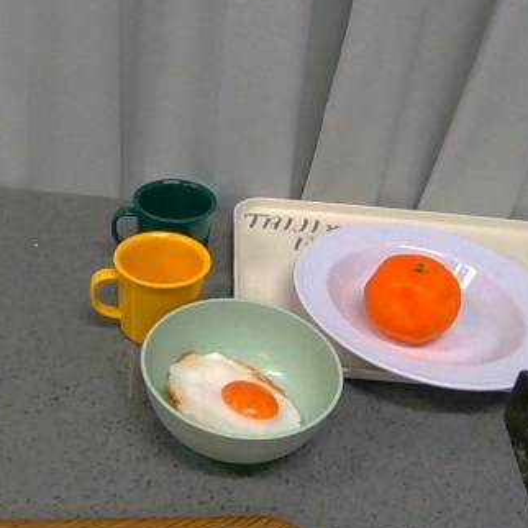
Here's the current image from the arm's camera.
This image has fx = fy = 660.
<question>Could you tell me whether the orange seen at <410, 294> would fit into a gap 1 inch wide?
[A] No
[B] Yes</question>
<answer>A</answer>
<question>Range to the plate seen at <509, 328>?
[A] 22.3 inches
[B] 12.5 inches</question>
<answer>A</answer>
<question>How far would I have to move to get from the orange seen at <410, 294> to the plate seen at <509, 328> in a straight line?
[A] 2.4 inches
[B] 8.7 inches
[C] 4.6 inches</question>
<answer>C</answer>
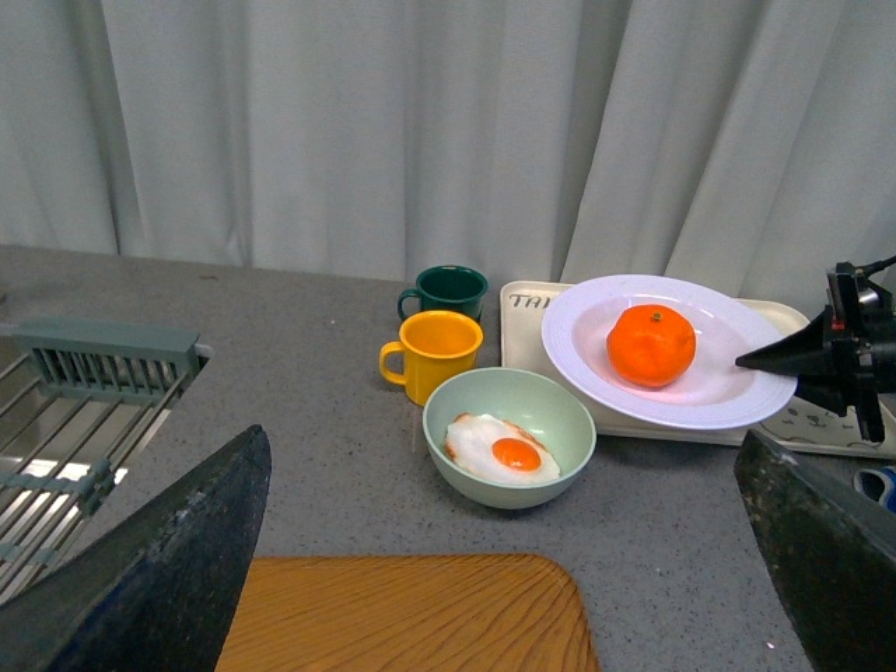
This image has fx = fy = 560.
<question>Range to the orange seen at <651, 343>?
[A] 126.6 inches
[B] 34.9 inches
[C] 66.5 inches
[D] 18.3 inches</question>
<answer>D</answer>
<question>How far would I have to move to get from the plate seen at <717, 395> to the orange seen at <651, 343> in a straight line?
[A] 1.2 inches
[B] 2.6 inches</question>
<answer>B</answer>
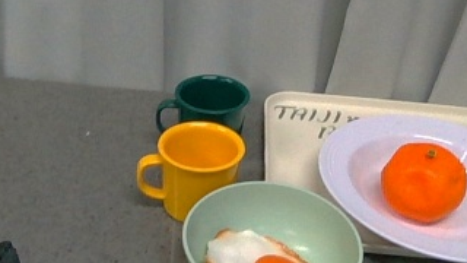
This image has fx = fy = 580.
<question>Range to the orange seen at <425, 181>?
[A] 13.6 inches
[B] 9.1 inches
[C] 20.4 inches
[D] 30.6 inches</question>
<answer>C</answer>
